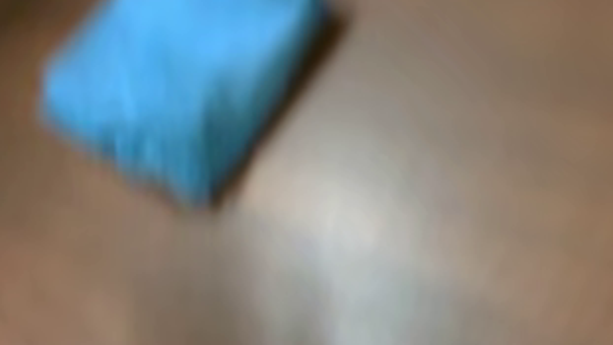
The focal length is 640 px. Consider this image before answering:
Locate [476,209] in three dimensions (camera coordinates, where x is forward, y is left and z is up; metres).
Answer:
(0.425, -0.116, -0.025)

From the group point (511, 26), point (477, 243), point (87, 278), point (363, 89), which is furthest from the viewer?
point (87, 278)

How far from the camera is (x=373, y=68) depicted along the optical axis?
0.529 meters

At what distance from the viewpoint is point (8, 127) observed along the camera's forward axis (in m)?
0.744

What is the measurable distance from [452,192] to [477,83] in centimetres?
9.1

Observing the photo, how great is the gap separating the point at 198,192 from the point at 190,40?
5.76 inches

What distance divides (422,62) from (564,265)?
206mm

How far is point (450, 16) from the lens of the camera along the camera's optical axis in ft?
1.694

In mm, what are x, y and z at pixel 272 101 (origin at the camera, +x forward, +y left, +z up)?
(552, 26, 60)

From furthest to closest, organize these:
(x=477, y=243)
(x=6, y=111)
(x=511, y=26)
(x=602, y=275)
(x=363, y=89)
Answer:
1. (x=6, y=111)
2. (x=363, y=89)
3. (x=511, y=26)
4. (x=477, y=243)
5. (x=602, y=275)

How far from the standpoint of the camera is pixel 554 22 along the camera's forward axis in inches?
18.28

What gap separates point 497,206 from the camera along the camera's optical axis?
41.8 cm

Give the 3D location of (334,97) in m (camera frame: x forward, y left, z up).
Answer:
(0.535, -0.025, 0.062)

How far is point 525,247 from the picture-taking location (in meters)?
0.395

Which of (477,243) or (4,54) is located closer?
(477,243)

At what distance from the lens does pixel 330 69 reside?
1.808 ft

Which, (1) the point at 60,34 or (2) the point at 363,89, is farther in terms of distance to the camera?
(1) the point at 60,34

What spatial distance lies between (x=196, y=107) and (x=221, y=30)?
0.087m

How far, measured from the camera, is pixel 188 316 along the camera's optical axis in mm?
500

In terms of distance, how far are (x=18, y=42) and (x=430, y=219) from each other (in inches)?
24.03

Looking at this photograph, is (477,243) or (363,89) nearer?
(477,243)

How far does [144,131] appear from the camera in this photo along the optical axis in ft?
1.754

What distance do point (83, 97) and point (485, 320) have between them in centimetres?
40.9
